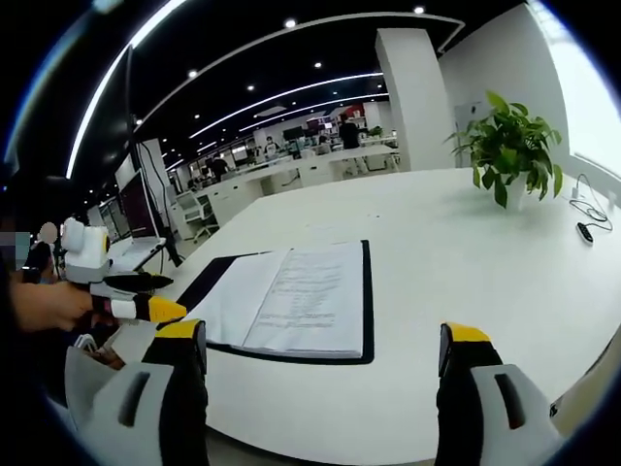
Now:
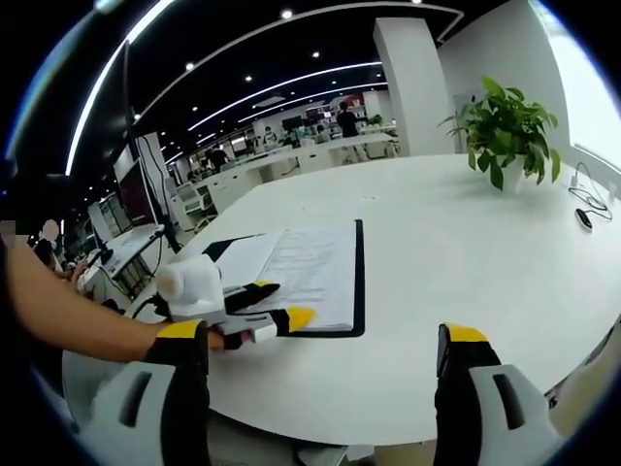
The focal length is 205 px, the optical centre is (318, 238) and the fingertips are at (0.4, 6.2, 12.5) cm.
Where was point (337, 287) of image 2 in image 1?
[346, 312]
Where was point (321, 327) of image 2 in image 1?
[330, 353]
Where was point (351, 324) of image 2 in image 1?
[360, 352]
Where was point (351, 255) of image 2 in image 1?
[359, 278]
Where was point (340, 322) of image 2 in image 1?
[349, 349]
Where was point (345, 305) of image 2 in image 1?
[354, 331]
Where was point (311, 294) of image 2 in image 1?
[320, 320]
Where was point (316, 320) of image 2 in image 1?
[325, 346]
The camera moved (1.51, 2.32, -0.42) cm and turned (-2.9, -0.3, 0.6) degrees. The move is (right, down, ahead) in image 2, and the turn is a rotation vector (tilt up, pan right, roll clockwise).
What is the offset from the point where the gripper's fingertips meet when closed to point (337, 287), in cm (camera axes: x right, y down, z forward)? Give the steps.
Same point in image 1: (346, 312)
Lens distortion: too large to triangulate
Depth by eye ≈ 30.8 cm
Right of the camera = (x - centre x) × depth / focal length = (337 - 318) × 30.8 / 205 = 2.9 cm
Down from the camera = (y - centre y) × depth / focal length = (287 - 238) × 30.8 / 205 = 7.4 cm
Offset = (right, down, depth) - fingertips = (2.9, 7.4, 30.8) - (0.4, 6.2, 12.5) = (2.5, 1.2, 18.3) cm
Between the fingers? no
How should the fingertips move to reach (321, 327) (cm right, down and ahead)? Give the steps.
Same point in image 1: (330, 353)
Lens distortion: too large to triangulate
Depth by eye ≈ 25.3 cm
Right of the camera ≈ 0.4 cm
Down from the camera ≈ 11.8 cm
Offset = (right, down, depth) - fingertips = (0.4, 11.8, 25.3) - (0.4, 6.2, 12.5) = (0.0, 5.6, 12.8) cm
Between the fingers? no
